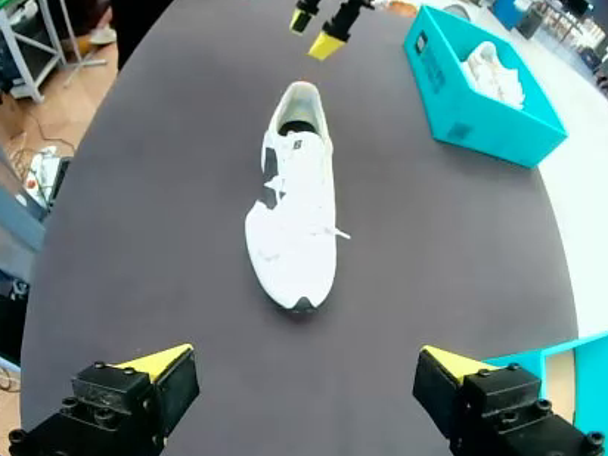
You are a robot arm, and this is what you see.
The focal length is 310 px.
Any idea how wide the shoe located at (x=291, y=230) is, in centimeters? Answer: 9.8 centimeters
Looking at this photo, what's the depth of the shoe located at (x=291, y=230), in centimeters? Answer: 34.5 centimeters
